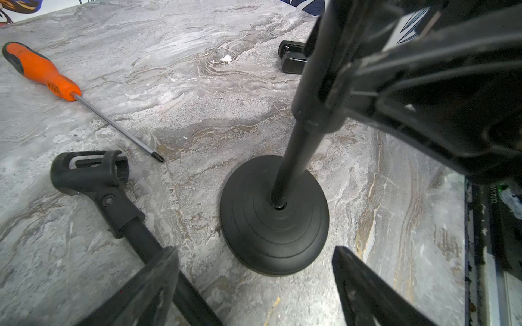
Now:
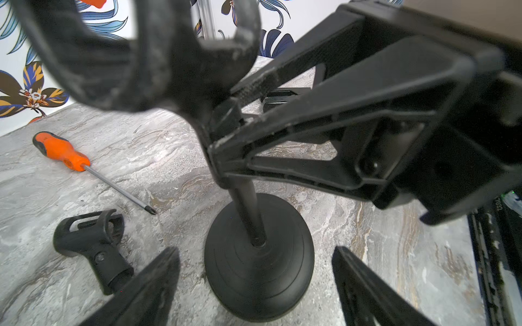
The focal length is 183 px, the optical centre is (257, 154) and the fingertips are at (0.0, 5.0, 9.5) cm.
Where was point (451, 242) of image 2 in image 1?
[448, 225]
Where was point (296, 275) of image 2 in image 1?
[312, 241]
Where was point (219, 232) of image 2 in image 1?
[236, 189]
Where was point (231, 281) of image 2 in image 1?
[247, 237]
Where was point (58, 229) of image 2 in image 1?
[55, 165]
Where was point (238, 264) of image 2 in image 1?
[257, 223]
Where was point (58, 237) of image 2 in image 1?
[57, 173]
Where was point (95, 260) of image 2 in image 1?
[103, 203]
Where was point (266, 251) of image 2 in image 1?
[285, 214]
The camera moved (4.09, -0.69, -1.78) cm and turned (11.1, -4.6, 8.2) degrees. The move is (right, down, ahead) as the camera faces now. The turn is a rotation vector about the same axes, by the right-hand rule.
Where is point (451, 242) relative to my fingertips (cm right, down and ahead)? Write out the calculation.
In image 1: (448, 225)
Lens distortion: small
Without the rotation = (448, 225) rotated by (-11.1, 4.6, -8.2) degrees = (515, 243)
Disparity in x = 515 − 451 = 64 px
Pixels from centre = 515 − 257 = 258 px
Depth = (focal length × move right − pixels from centre × move ahead) ÷ disparity = (183 × 4.09 − 258 × (-1.78)) ÷ 64 = (748.47 − (-459.24)) ÷ 64 = 1207.71 ÷ 64 = 18.9 cm
Right of the camera ≈ 20.2 cm
Down from the camera ≈ 8.6 cm
From the fingertips = (right, down, depth) − fingertips = (20.2, 8.6, 18.9) − (0.0, 5.0, 9.5) = (20.2, 3.6, 9.4) cm
Between the fingers? no
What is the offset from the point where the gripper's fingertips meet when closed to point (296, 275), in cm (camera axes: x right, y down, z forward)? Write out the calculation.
In image 1: (312, 241)
Lens distortion: small
Without the rotation = (312, 241) rotated by (-11.1, 4.6, -8.2) degrees = (353, 282)
Disparity in x = 353 − 296 = 57 px
Pixels from centre = 353 − 257 = 96 px
Depth = (focal length × move right − pixels from centre × move ahead) ÷ disparity = (183 × 4.09 − 96 × (-1.78)) ÷ 57 = (748.47 − (-170.88)) ÷ 57 = 919.35 ÷ 57 = 16.1 cm
Right of the camera ≈ 3.5 cm
Down from the camera ≈ 10.0 cm
From the fingertips = (right, down, depth) − fingertips = (3.5, 10.0, 16.1) − (0.0, 5.0, 9.5) = (3.5, 5.0, 6.6) cm
Between the fingers? no
